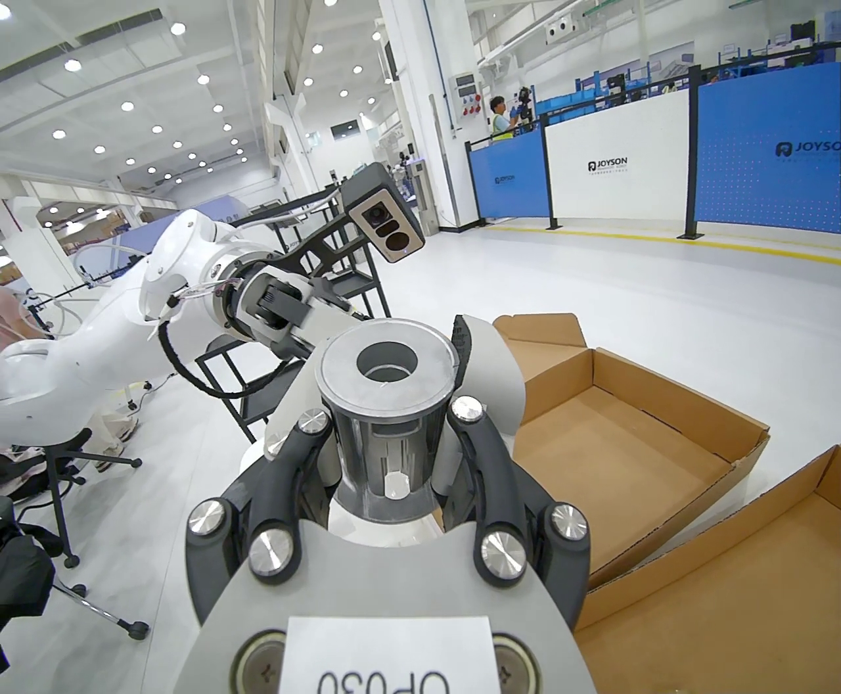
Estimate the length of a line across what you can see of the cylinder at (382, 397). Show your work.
Actual span ≈ 6.8 cm
Endpoints: (364, 518), (394, 318)
Apparent span = √((394 - 364)² + (518 - 318)²) = 202 px
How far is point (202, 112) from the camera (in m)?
4.769
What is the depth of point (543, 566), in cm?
6.3
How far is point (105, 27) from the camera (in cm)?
287.5
